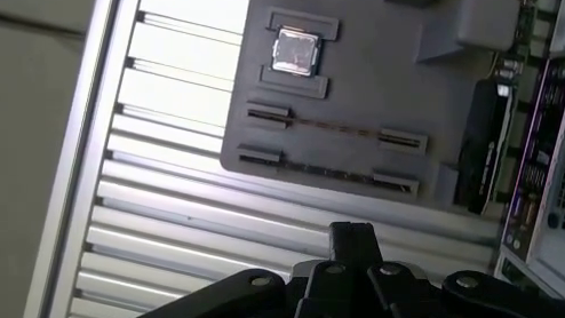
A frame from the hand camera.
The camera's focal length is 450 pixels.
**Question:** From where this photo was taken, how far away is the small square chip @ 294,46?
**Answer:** Roughly 35.6 centimetres.

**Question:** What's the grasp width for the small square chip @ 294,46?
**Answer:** That'd be about 3.4 centimetres.

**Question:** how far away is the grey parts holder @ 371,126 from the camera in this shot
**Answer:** About 36.7 centimetres from the camera.

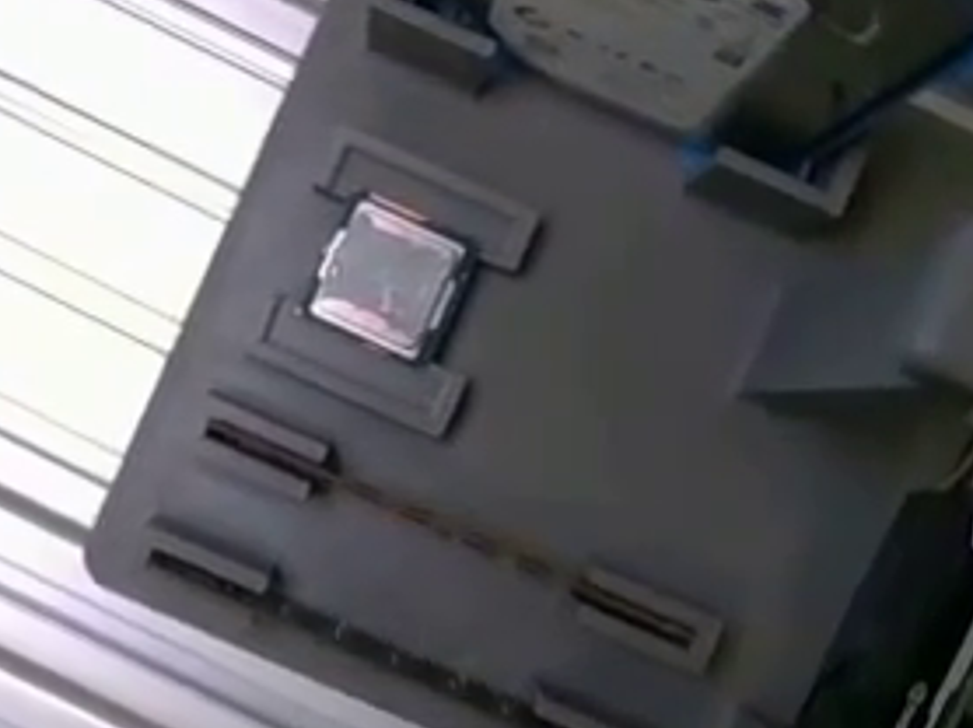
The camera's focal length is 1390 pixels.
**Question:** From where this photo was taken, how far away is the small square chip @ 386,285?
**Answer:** Roughly 35.6 centimetres.

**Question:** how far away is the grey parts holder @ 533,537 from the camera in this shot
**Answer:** About 36.7 centimetres from the camera.

